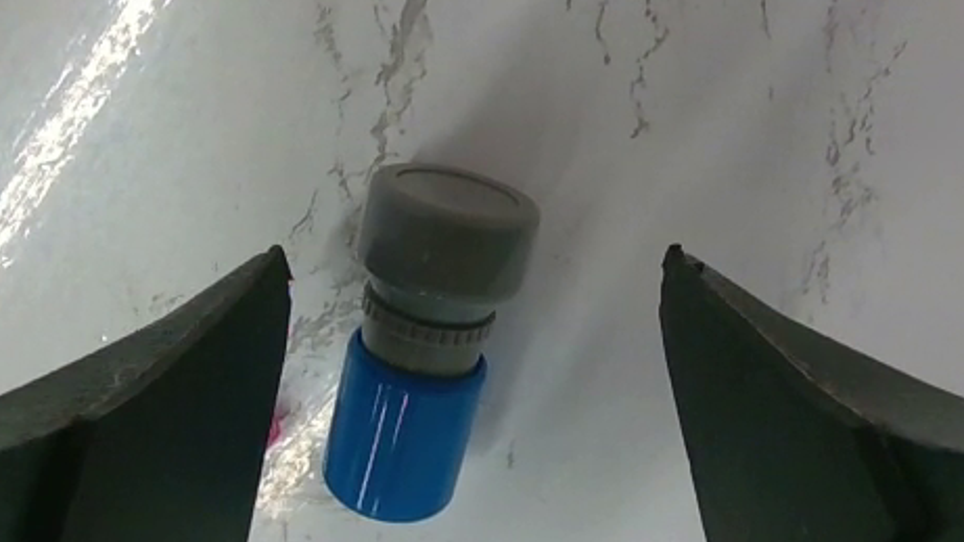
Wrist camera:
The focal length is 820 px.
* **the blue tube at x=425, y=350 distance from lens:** 5.8 inches
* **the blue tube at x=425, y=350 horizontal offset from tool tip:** 0.3 inches left
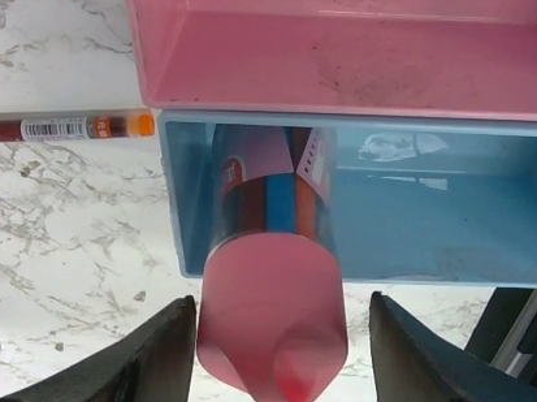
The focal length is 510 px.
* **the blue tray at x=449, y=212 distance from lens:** 9.1 inches
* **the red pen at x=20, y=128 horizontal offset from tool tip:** 4.6 inches left
